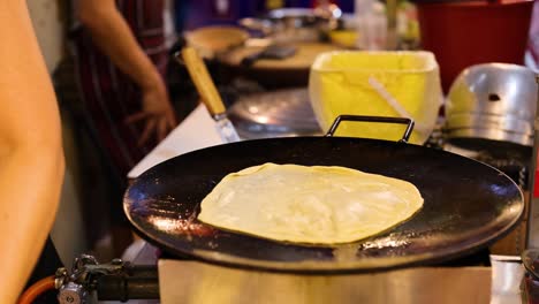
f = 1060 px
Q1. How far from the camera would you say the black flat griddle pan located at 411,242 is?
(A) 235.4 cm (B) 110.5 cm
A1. (B) 110.5 cm

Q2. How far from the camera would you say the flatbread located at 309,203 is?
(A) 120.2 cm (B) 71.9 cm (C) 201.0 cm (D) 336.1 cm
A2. (A) 120.2 cm

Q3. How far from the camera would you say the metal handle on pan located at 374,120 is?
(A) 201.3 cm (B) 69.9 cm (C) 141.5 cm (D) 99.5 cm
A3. (C) 141.5 cm

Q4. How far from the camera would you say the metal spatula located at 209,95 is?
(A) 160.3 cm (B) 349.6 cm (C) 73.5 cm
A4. (A) 160.3 cm

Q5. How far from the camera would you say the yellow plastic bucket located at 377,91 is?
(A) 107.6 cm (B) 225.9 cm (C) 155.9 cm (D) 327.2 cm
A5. (C) 155.9 cm

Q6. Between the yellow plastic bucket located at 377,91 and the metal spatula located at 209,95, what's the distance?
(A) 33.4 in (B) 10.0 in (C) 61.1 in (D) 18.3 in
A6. (B) 10.0 in

